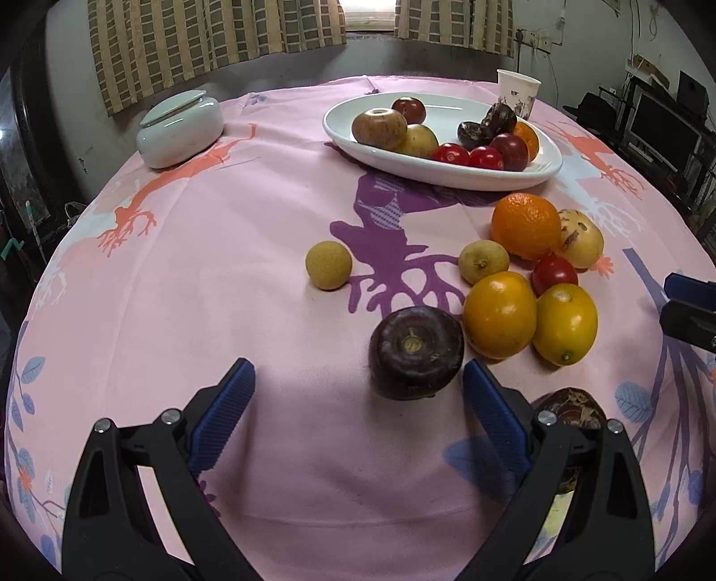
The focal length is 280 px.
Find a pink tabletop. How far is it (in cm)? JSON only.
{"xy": [224, 276], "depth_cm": 16.0}
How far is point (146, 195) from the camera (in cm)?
24.4
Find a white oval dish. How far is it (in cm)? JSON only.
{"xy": [513, 178], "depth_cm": 16.3}
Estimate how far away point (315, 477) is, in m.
0.092
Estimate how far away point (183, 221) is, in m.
0.200
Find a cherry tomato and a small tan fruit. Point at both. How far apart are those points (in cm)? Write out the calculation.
Cherry tomato: at (556, 273), depth ≈ 12.7 cm
Small tan fruit: at (329, 265), depth ≈ 14.3 cm
Difference across the image ≈ 12.7 cm
Depth difference = 14.3 - 12.7 = 1.6 cm
Straight-line distance = √(difference across the image² + depth difference²) = √(12.7² + 1.6²) = 12.8 cm
